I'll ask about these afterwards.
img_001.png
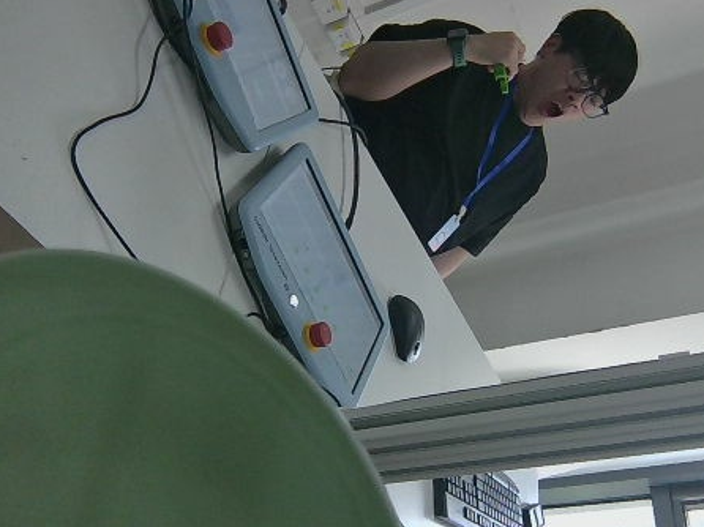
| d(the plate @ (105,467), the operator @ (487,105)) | 1445 mm |
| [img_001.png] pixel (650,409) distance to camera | 422 mm |
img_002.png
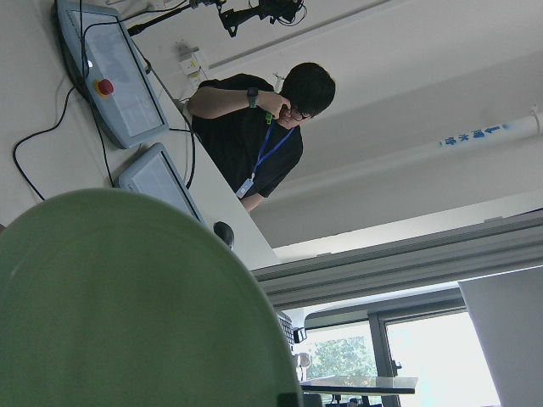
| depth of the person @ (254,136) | 1571 mm |
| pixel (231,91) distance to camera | 1471 mm |
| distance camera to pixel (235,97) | 1457 mm |
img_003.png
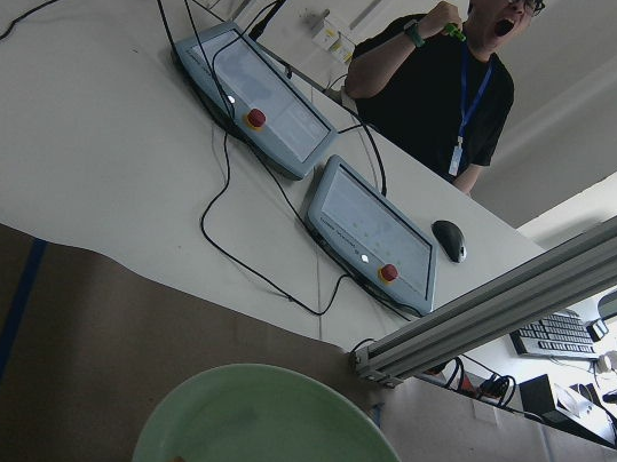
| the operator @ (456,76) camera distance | 1532 mm |
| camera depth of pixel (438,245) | 1194 mm |
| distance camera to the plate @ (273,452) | 348 mm |
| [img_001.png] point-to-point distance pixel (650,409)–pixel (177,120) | 555 mm |
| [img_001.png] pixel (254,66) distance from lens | 894 mm |
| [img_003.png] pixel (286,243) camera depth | 850 mm |
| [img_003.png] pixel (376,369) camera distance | 633 mm |
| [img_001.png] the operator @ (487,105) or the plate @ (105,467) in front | the plate |
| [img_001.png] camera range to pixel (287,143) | 984 mm |
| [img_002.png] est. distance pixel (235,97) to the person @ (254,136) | 179 mm |
